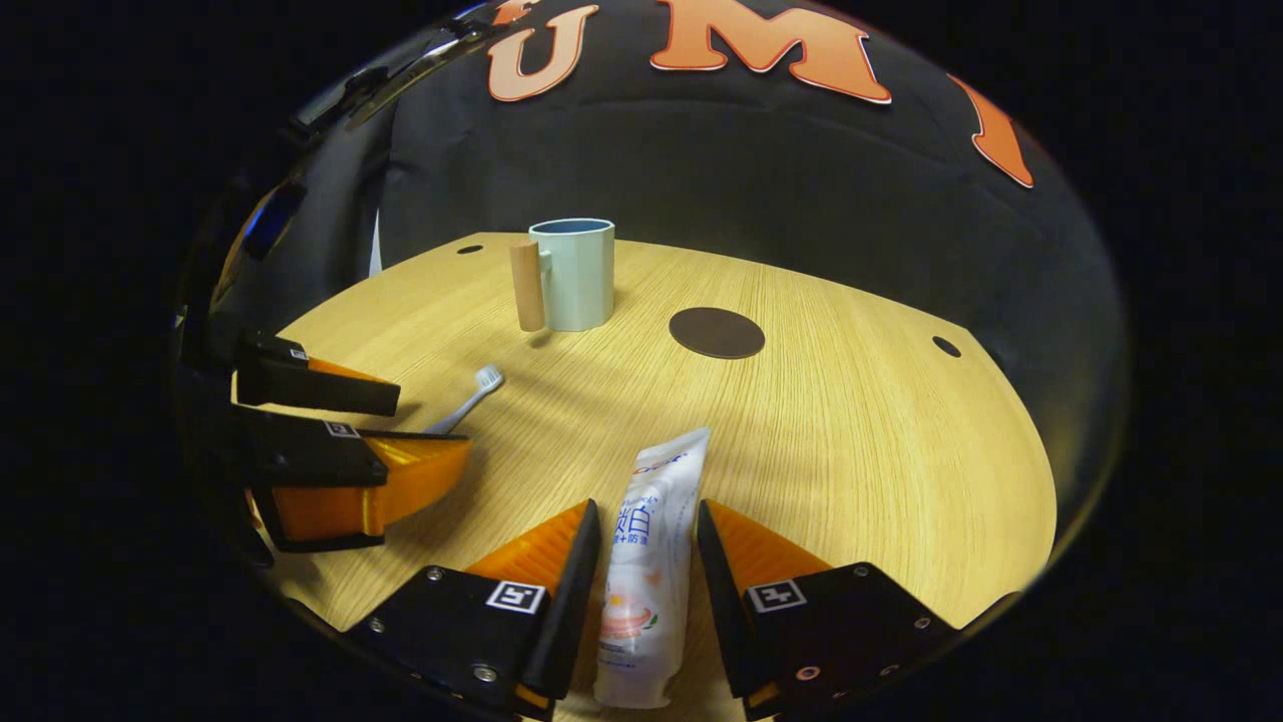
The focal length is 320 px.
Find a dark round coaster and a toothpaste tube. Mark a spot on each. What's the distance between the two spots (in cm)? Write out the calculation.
Dark round coaster: pixel (715, 332), depth ≈ 28.1 cm
Toothpaste tube: pixel (648, 575), depth ≈ 9.6 cm
Gap across the image ≈ 13.8 cm
Depth gap = 28.1 - 9.6 = 18.5 cm
Total distance = sqrt(gap across the image^2 + depth gap^2) = sqrt(13.8^2 + 18.5^2) = 23.1 cm
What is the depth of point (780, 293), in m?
0.374
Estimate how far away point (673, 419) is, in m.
0.196
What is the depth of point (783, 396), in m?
0.215
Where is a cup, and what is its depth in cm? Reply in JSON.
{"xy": [563, 262], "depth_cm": 22.9}
